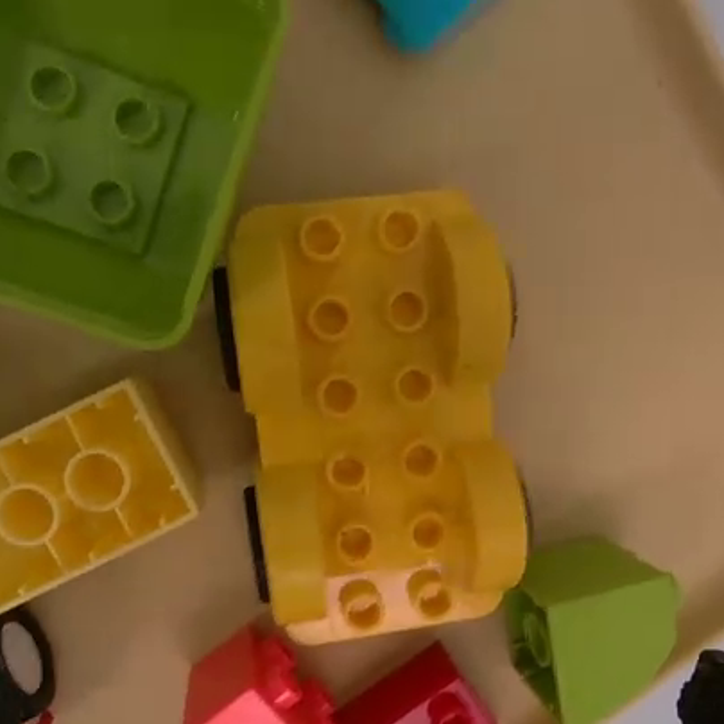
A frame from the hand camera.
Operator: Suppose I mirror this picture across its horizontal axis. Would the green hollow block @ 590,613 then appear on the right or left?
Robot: Right
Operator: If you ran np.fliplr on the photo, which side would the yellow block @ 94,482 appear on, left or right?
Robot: Right
